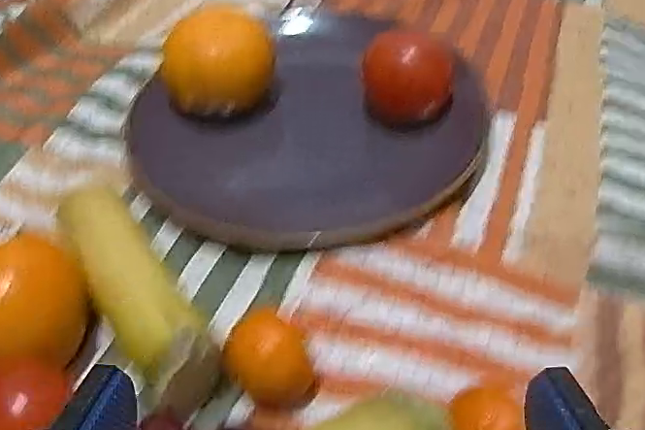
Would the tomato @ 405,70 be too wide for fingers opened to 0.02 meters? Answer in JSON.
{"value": true}
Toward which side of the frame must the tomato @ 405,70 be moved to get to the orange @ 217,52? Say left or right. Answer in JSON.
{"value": "left"}
